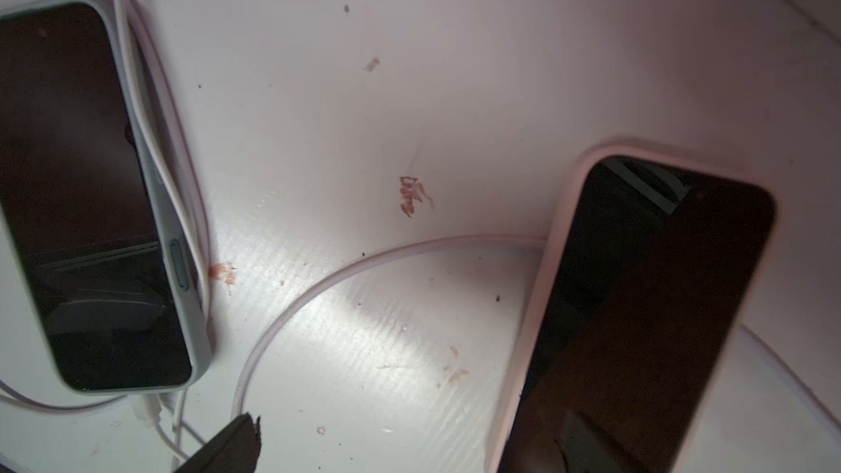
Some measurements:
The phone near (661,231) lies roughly 116 mm from the fingertips.
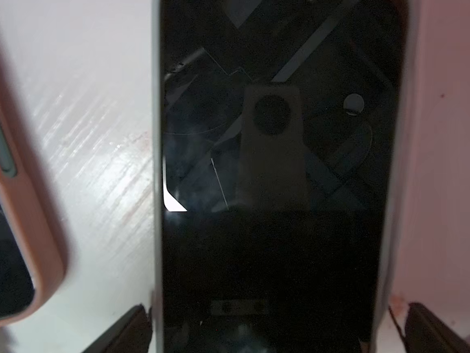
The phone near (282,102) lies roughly 69 mm from the fingertips.
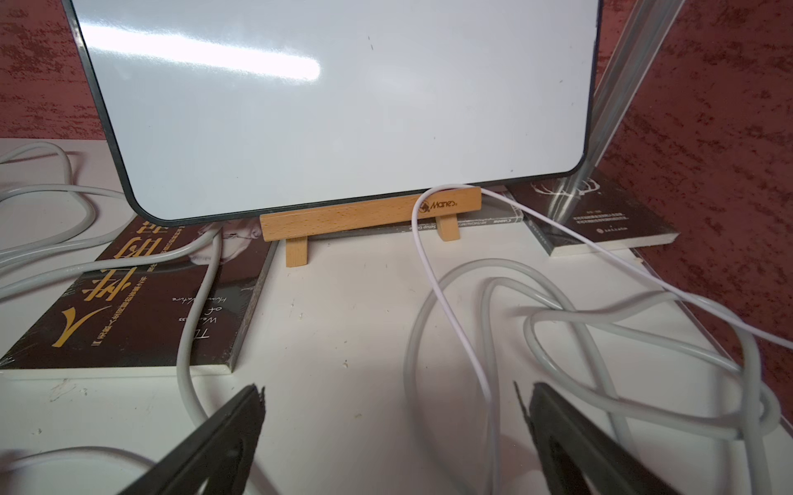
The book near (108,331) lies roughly 229 mm from the fingertips.
